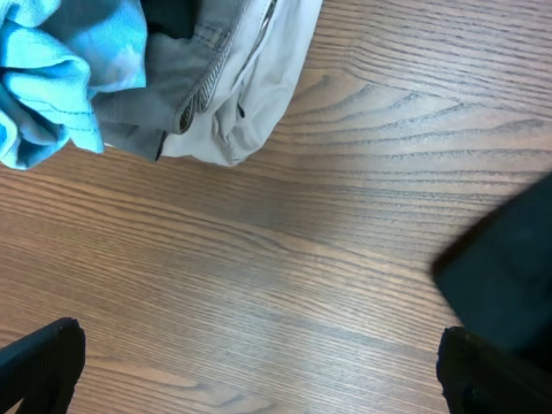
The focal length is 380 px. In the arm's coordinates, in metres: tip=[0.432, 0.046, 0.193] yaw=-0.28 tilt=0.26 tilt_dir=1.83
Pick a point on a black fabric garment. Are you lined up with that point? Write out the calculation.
Black fabric garment: pixel (171, 21)
Going straight down, the gripper lands at: (298, 193)
Gap right in the picture ≈ -0.055 m
Gap up in the picture ≈ 0.098 m
Picture right, in the arm's axes = (cos(yaw), sin(yaw)) = (cos(-0.28), sin(-0.28)) = (0.961, -0.276)
Picture up, in the arm's axes = (-sin(yaw), cos(yaw)) = (0.276, 0.961)
Move = gap right × picture right + gap up × picture up = -0.055 × (0.961, -0.276) + 0.098 × (0.276, 0.961) = (-0.026, 0.109) m
Target = tip + move = (0.432, 0.046) + (-0.026, 0.109) = (0.406, 0.155) m
Distance to move = √((-0.026)² + 0.109²) = 0.112 m
Lined up (within 0.02 m)? 0.112 ≥ 0.02, so no
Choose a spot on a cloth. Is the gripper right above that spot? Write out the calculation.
Cloth: pixel (5, 62)
Going straight down, the gripper lands at: (298, 193)
Gap right in the picture ≈ -0.097 m
Gap up in the picture ≈ 0.073 m
Picture right, in the arm's axes = (cos(yaw), sin(yaw)) = (cos(-0.28), sin(-0.28)) = (0.961, -0.276)
Picture up, in the arm's axes = (-sin(yaw), cos(yaw)) = (0.276, 0.961)
Move = gap right × picture right + gap up × picture up = -0.097 × (0.961, -0.276) + 0.073 × (0.276, 0.961) = (-0.073, 0.097) m
Target = tip + move = (0.432, 0.046) + (-0.073, 0.097) = (0.359, 0.143) m
Distance to move = √((-0.073)² + 0.097²) = 0.121 m
Lined up (within 0.02 m)? 0.121 ≥ 0.02, so no
